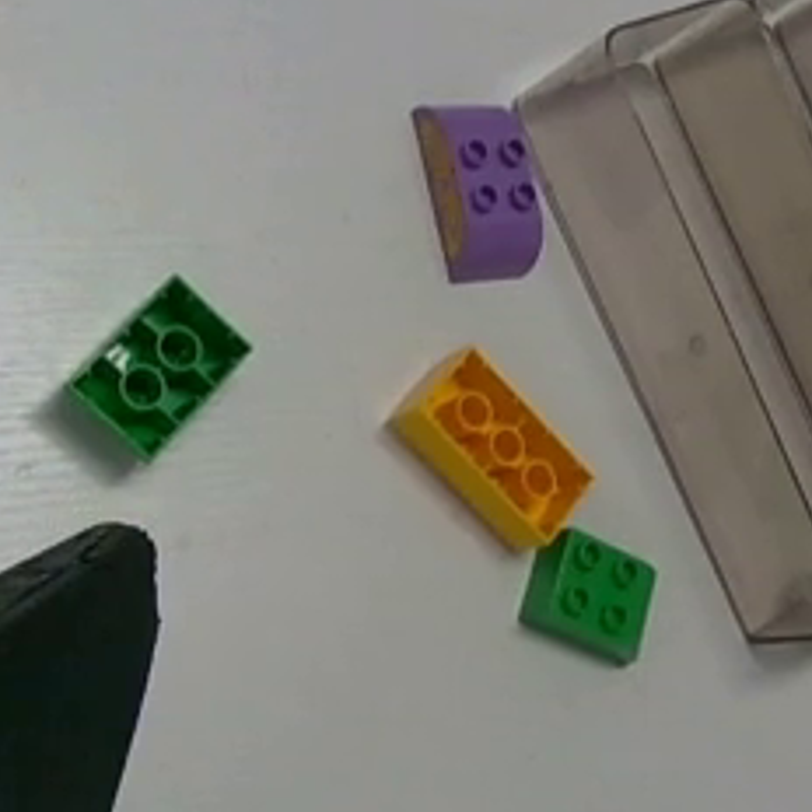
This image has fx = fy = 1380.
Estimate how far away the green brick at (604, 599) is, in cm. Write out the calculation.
Physical size ~ 4.4 cm
Endpoints: (533, 571), (647, 616)
Size in the image = sqrt((647 - 533)**2 + (616 - 571)**2) = 123 px
Depth = focal length * physical size / size in the image = 1380 * 4.4 / 123 = 49.4 cm
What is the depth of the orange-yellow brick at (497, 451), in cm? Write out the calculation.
Physical size ~ 6.8 cm
Endpoints: (425, 379), (566, 520)
Size in the image = sqrt((566 - 425)**2 + (520 - 379)**2) = 199 px
Depth = focal length * physical size / size in the image = 1380 * 6.8 / 199 = 47.2 cm
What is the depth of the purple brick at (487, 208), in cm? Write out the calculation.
Physical size ~ 6.2 cm
Endpoints: (464, 105), (503, 279)
Size in the image = sqrt((503 - 464)**2 + (279 - 105)**2) = 178 px
Depth = focal length * physical size / size in the image = 1380 * 6.2 / 178 = 48.1 cm
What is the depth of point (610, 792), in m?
0.473
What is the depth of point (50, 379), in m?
0.394
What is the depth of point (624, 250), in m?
0.527
